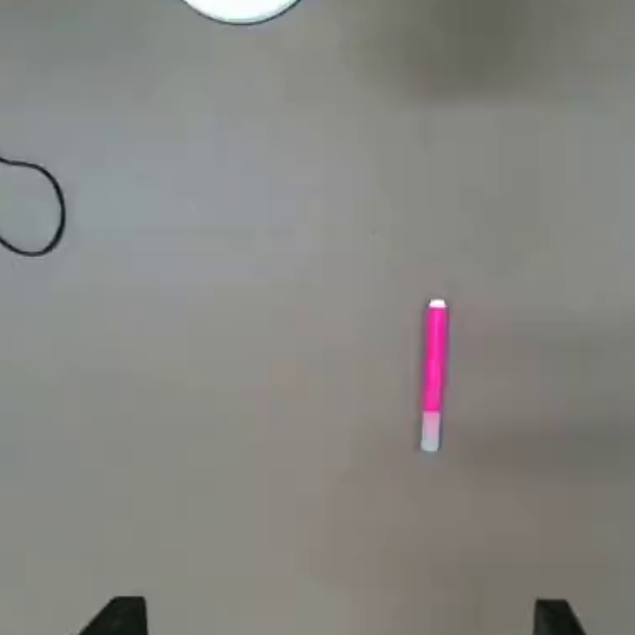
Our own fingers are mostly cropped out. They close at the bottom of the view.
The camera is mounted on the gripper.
Wrist camera up/down from the gripper's centerline toward the pink pen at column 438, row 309:
Up
jaw tips to the pink pen forward along the tool axis:
42.1 centimetres
end effector lateral offset to the pink pen:
Right by 5.1 centimetres
